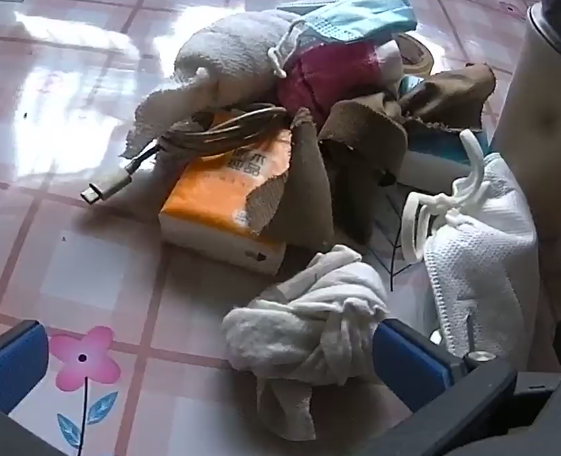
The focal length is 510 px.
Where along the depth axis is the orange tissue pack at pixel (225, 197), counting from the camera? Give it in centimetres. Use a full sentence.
The estimated depth of the orange tissue pack at pixel (225, 197) from the camera is 21.2 cm.
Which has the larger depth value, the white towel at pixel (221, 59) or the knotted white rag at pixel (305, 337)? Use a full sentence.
Comparing the white towel at pixel (221, 59) with the knotted white rag at pixel (305, 337), the object at greater depth is the white towel.
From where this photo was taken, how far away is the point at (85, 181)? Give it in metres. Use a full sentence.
The point at (85, 181) is at a depth of 0.246 m.
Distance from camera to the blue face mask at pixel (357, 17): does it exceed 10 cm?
yep
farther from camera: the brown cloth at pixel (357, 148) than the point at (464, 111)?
nope
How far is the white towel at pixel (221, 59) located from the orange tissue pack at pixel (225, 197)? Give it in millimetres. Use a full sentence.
The real-world distance between the white towel at pixel (221, 59) and the orange tissue pack at pixel (225, 197) is approximately 65 mm.
